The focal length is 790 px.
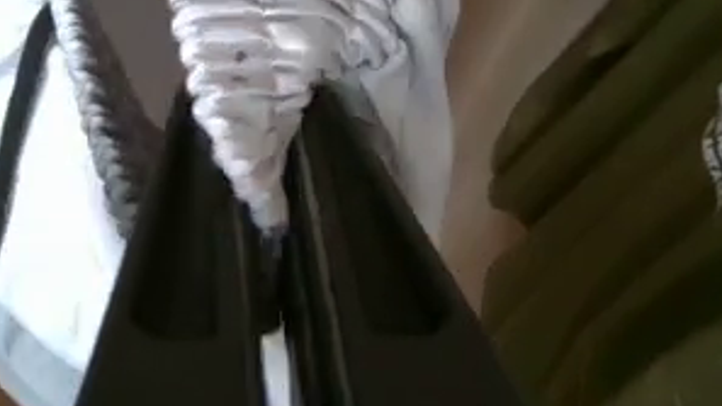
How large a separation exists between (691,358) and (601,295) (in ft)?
0.535

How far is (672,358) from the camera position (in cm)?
44.1

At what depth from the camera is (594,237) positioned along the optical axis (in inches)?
24.90

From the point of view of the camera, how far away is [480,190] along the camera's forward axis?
96.4 cm

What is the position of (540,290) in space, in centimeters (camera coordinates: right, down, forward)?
(13.9, 6.8, 68.8)

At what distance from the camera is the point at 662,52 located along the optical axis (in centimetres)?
64.6

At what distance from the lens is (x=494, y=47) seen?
2.671ft

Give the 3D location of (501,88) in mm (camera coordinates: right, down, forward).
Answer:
(140, -117, 848)

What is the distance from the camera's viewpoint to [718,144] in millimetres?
528

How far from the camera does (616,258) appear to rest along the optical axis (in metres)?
0.593

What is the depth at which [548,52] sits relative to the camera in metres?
0.794

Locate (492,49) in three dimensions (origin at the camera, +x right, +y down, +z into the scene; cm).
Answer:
(12.7, -15.2, 81.8)

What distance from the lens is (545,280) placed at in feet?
2.243
